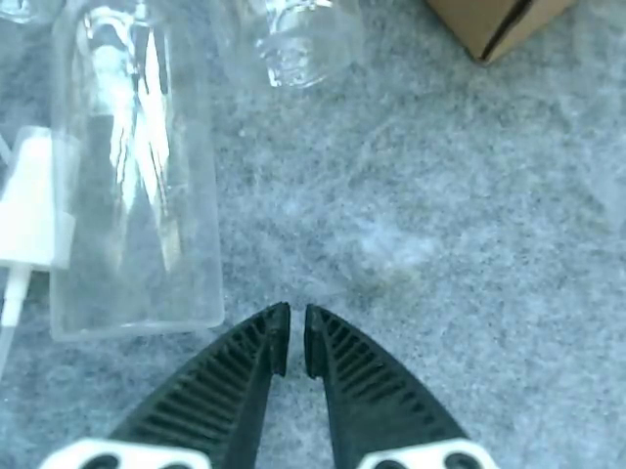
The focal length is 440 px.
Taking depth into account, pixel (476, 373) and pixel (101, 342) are 11.4 cm apart.
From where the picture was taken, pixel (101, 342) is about 13.4 cm away.
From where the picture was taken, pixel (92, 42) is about 15.0 cm away.
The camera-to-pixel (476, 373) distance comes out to 13.2 cm.
